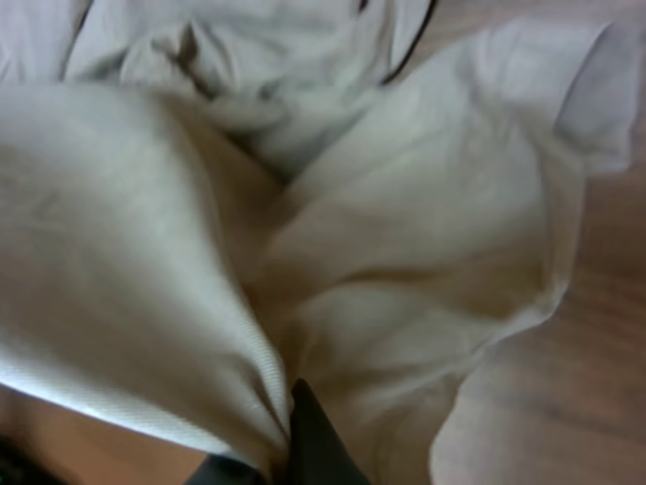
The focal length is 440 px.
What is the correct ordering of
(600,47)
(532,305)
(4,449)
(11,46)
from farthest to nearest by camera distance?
1. (4,449)
2. (11,46)
3. (532,305)
4. (600,47)

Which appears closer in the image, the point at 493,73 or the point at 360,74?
the point at 493,73

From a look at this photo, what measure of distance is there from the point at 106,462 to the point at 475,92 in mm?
463

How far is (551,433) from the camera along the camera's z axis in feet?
0.762

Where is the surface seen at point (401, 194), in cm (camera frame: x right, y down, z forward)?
(3.8, -2.3, 21.9)

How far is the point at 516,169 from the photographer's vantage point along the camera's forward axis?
0.205 meters

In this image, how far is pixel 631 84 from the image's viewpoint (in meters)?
0.185

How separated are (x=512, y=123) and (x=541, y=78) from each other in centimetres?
2.1

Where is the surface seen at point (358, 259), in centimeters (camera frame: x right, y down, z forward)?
(1.7, 0.8, 22.0)

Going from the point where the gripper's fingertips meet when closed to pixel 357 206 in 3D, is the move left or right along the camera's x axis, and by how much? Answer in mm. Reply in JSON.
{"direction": "right", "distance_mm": 27}

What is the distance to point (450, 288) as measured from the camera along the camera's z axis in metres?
0.214

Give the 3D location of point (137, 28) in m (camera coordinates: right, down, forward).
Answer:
(-0.119, -0.137, 0.267)

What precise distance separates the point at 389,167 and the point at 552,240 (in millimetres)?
80

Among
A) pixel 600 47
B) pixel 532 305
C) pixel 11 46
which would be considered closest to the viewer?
pixel 600 47

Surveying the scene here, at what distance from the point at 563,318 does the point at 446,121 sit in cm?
10.8

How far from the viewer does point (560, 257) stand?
20.8cm

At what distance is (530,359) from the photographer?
22.8cm

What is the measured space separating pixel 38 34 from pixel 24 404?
1.322ft

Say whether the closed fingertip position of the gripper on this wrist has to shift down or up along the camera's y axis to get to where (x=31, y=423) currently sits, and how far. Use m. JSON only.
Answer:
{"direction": "down", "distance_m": 0.177}

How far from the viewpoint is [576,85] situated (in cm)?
19.3

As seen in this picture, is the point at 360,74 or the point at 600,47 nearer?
the point at 600,47

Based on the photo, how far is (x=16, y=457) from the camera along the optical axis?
1.626ft

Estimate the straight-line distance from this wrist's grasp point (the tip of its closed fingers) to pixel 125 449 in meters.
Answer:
0.391

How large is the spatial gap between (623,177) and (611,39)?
55mm

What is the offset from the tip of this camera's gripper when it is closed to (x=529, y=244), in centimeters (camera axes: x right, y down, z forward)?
(10.4, -3.4, 11.6)

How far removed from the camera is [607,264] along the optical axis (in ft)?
0.671
